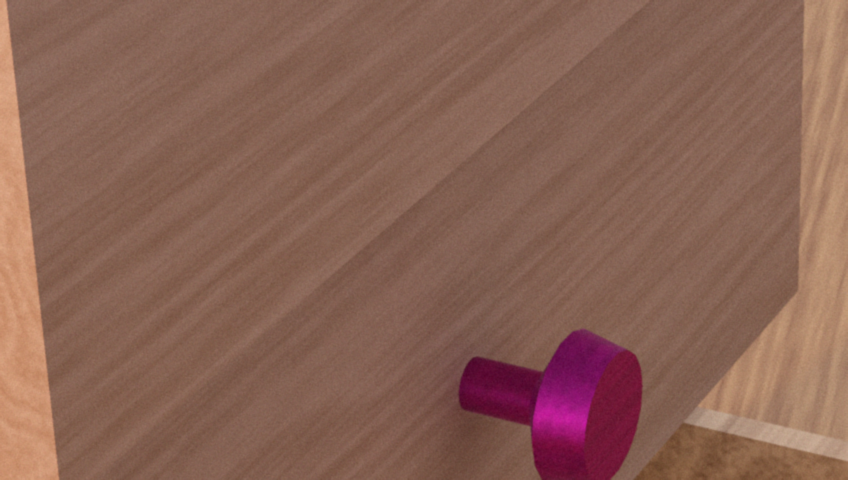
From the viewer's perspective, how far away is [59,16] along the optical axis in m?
0.352

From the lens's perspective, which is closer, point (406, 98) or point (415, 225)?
point (406, 98)

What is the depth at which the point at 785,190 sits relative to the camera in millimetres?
666

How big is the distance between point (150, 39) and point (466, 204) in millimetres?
159

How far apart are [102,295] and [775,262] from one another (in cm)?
31.9

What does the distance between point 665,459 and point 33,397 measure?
36.2cm

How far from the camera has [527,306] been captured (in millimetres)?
554

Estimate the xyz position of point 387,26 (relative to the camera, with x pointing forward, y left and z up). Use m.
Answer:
(0.425, 0.005, 0.030)

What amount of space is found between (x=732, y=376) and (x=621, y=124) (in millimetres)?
625

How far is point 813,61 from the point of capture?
1455 mm

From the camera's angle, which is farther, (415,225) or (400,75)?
(415,225)

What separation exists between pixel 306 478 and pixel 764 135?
19.3 cm

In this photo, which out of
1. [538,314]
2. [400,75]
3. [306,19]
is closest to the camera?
[306,19]

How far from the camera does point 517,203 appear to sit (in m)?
0.542

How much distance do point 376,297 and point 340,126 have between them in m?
0.084

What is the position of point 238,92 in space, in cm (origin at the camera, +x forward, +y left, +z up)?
(39.2, 2.4, 1.9)

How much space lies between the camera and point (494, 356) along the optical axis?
0.545 metres

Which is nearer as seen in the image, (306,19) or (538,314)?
(306,19)

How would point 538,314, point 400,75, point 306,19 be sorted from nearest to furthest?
1. point 306,19
2. point 400,75
3. point 538,314

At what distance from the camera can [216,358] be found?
400 millimetres

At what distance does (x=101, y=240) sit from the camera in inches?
14.55

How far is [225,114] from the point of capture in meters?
0.390

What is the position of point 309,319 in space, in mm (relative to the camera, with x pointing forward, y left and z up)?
(480, 18, -13)
